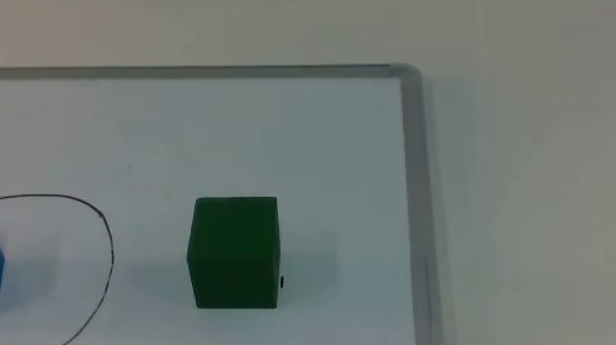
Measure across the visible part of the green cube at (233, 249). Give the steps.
Actual span ≈ 6.7 cm
Edge pixels: (233, 197), (233, 308)
Apparent span = 308 − 197 = 111 px
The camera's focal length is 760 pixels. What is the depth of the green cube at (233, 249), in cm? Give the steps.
Depth = focal length × actual span / apparent span = 760 × 6.7 / 111 = 45.9 cm
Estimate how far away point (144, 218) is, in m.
0.516
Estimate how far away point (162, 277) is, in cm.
48.2
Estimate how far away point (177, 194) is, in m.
0.529
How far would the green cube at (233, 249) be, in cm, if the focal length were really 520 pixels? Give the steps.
Depth = focal length × actual span / apparent span = 520 × 6.7 / 111 = 31.4 cm
